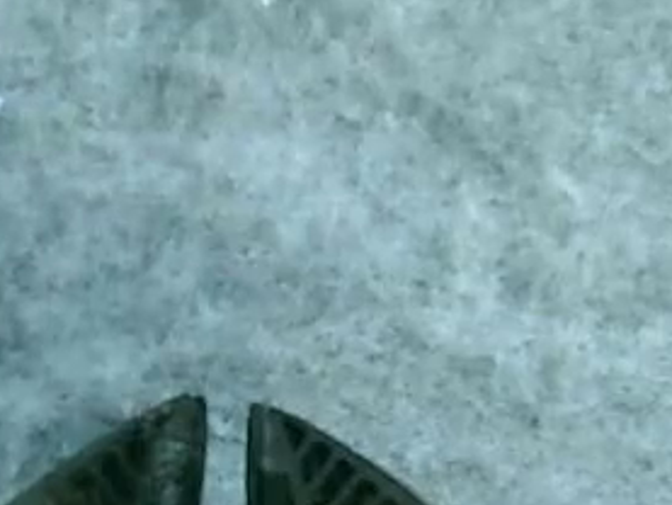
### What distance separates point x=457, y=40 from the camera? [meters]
0.141

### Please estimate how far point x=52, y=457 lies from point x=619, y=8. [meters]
0.092

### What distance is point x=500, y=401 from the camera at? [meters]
0.138

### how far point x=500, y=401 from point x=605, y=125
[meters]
0.038

